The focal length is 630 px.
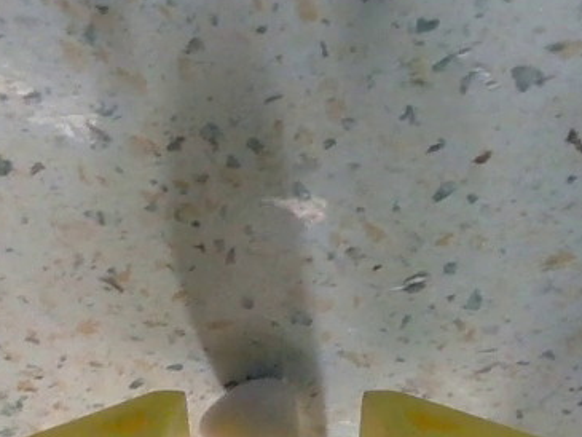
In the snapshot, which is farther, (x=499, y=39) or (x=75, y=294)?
(x=75, y=294)

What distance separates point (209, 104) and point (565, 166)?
1.90 inches

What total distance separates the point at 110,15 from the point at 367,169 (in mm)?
39

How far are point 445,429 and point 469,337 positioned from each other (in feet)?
0.090

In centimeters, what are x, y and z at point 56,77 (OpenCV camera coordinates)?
(-3.0, -1.8, 7.7)

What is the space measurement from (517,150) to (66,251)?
66mm

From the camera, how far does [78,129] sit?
8.2cm

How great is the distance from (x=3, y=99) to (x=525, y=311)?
8.2cm

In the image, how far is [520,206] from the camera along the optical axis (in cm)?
8.8

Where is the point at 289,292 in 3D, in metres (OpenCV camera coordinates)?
(0.000, 0.011, 0.097)

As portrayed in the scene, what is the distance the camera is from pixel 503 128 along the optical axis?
82 millimetres

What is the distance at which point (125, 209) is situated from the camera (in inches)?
3.48

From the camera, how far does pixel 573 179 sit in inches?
3.39

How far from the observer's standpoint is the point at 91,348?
10.3 centimetres

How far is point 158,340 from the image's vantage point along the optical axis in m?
0.102

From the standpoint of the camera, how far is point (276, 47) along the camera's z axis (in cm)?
7.6

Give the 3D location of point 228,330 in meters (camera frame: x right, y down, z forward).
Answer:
(-0.010, 0.018, 0.101)

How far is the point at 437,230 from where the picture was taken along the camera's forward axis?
0.297 feet

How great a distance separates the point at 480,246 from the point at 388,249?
13 mm

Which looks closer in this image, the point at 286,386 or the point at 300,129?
the point at 300,129

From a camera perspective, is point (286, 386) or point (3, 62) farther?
point (286, 386)
